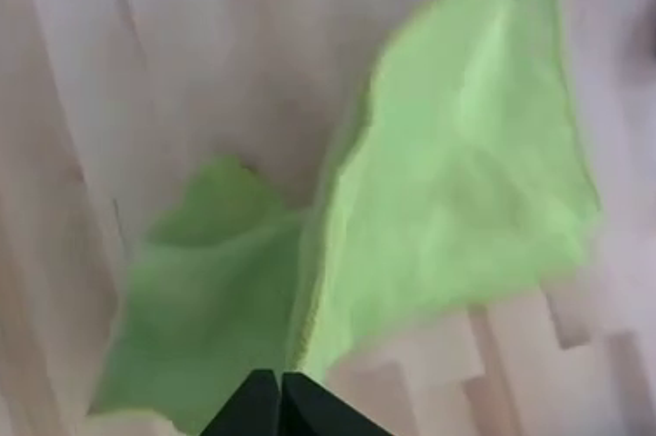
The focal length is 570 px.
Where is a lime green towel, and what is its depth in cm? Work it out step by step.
Position in the image: (453, 214)
Edge pixels: (127, 296), (571, 101)
Size in pixels = sqrt((571 - 127)^2 + (296 - 101)^2) = 485 px
Actual size: about 25.2 cm
Depth = focal length * actual size / size in pixels = 570 * 25.2 / 485 = 29.6 cm
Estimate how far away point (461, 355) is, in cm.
29.9
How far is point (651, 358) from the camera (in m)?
0.304
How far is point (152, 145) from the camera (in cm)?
28.8
